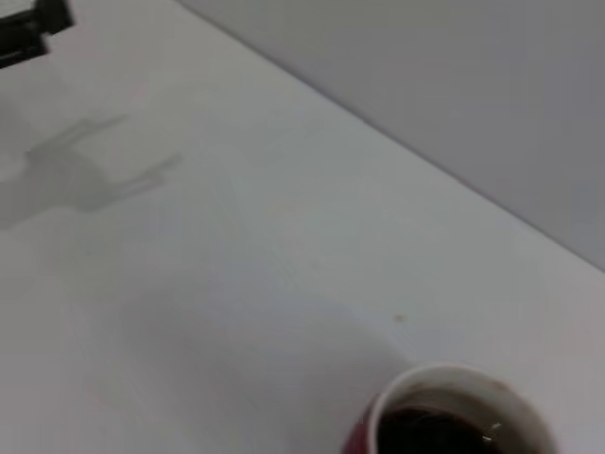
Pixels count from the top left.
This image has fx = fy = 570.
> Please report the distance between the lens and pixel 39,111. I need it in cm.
48.1cm
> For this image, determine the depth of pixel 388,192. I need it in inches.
18.0in
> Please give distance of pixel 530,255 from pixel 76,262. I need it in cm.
31.9cm
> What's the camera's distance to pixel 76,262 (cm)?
37.7cm
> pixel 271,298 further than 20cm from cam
yes
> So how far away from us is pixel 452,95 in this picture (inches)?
16.9in
